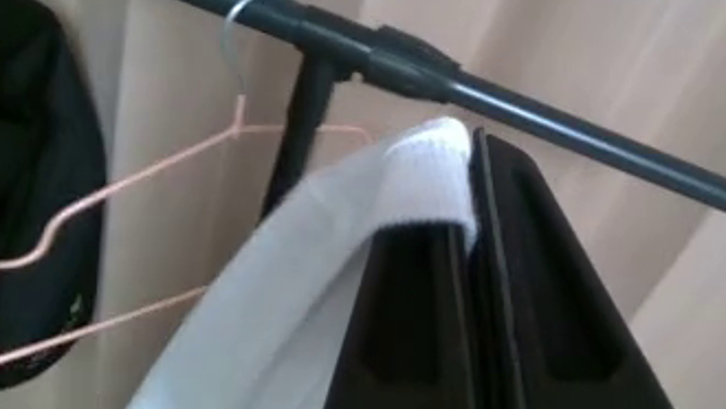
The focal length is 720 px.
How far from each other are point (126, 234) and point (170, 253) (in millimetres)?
55

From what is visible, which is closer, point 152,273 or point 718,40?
point 718,40

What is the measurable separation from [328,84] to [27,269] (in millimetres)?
474

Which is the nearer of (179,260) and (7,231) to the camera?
(7,231)

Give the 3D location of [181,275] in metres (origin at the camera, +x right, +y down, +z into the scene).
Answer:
(-0.217, 0.086, 0.882)

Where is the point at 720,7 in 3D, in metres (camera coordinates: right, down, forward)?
(0.293, -0.161, 0.561)

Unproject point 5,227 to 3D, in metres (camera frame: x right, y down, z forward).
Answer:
(-0.330, 0.021, 0.684)

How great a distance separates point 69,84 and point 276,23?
1.291 feet

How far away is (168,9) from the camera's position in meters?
0.67

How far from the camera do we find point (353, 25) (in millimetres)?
387

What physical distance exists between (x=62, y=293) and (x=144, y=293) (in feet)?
0.39

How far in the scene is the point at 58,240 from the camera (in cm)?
75.9

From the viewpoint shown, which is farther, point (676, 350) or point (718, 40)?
point (676, 350)

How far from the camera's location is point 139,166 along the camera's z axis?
779mm

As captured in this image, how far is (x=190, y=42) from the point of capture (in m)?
0.69

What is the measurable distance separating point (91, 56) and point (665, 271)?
615 mm

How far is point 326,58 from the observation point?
0.39 metres

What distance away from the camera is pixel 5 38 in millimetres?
606

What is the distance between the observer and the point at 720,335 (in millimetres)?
755

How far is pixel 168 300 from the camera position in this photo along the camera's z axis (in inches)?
35.91

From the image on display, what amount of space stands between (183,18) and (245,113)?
109mm
